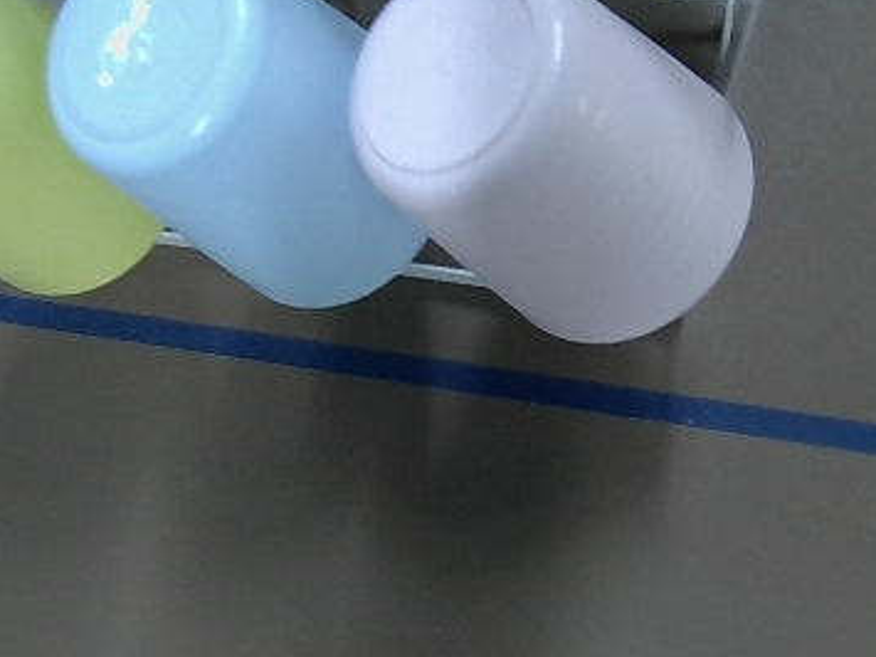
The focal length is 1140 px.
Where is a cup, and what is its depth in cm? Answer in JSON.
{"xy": [544, 139], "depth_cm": 22.9}
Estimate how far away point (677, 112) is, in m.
0.25
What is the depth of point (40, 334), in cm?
40.6
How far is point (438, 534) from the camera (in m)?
0.38
